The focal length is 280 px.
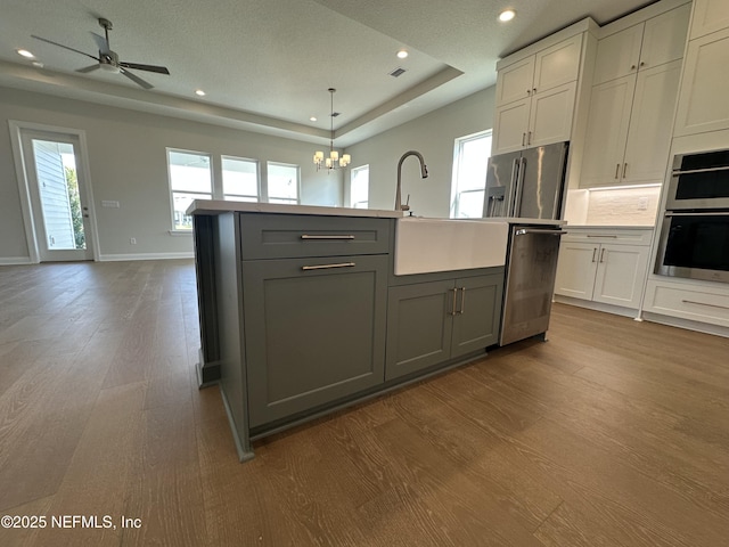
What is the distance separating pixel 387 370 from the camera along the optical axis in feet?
4.74

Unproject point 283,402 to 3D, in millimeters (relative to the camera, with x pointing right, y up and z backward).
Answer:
(-327, -519, -1143)

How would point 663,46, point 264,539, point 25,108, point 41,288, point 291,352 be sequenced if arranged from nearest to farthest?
point 264,539
point 291,352
point 663,46
point 41,288
point 25,108

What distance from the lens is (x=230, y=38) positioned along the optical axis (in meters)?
3.44

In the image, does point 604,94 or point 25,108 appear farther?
point 25,108

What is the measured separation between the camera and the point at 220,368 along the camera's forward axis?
1.56 meters

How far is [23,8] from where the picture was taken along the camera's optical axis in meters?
3.03

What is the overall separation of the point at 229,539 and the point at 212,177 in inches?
274

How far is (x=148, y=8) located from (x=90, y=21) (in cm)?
86

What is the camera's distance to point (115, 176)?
5441 mm

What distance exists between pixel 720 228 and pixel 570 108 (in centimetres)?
168

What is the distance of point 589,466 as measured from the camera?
106 cm

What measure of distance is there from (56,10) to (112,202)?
10.5 feet

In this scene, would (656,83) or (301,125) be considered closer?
(656,83)

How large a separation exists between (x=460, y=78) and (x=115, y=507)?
504 cm

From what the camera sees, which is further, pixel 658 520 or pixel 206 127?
pixel 206 127

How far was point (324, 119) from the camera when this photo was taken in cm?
623

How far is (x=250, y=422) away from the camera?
1.07m

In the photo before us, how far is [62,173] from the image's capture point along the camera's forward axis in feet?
17.0

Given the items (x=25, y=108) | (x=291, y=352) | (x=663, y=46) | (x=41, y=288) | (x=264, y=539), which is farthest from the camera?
(x=25, y=108)

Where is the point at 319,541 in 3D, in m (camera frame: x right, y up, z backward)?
(-0.12, -0.74, -0.78)

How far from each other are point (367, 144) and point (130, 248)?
5.59 m

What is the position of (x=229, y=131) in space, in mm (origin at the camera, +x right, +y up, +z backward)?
(-3013, 3165, -6352)
